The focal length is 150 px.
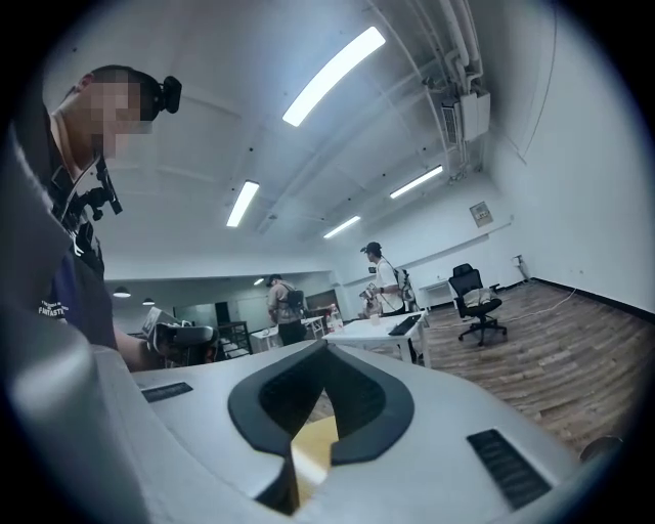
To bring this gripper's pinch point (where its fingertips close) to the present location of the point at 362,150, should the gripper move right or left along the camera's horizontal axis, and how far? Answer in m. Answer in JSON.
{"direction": "right", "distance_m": 0.752}

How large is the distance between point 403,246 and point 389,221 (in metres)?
0.984

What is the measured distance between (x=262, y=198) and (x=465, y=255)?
225.63 inches

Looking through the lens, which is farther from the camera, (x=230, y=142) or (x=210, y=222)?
(x=210, y=222)

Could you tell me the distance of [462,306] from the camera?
1.865 m

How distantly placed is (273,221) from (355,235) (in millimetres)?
3128

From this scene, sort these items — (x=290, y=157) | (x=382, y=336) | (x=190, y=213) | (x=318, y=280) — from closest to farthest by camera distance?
1. (x=382, y=336)
2. (x=290, y=157)
3. (x=190, y=213)
4. (x=318, y=280)

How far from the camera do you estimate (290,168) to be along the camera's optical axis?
301.8 cm

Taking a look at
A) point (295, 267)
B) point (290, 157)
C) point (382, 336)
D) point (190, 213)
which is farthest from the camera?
point (295, 267)

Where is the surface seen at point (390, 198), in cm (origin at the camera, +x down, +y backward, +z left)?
(-188.3, -432.1, -192.6)

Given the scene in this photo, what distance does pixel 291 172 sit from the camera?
3127mm

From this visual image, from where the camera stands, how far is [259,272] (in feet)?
14.502

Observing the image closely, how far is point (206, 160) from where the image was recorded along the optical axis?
7.275 feet

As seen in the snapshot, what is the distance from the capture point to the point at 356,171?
332.9cm

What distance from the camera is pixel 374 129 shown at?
216.6 centimetres

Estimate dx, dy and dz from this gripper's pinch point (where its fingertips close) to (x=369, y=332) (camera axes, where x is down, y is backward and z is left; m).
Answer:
(0.638, -1.272, -0.420)

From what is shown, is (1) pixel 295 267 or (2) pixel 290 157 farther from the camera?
(1) pixel 295 267

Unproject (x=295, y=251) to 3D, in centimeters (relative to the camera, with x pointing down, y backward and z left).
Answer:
(-32.0, -553.2, 114.3)

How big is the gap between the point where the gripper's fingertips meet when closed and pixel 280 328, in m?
2.757

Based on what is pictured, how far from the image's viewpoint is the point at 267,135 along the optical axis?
219.3 cm

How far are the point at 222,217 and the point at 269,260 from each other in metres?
1.919

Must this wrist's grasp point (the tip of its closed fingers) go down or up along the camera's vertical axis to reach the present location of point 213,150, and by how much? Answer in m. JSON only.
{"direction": "up", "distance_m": 2.058}

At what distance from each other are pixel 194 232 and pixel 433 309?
7.094 m

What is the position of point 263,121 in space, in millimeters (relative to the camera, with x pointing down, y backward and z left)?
(-2236, -1891, 1018)

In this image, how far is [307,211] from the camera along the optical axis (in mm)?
4459

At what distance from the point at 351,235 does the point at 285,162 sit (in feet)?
12.805
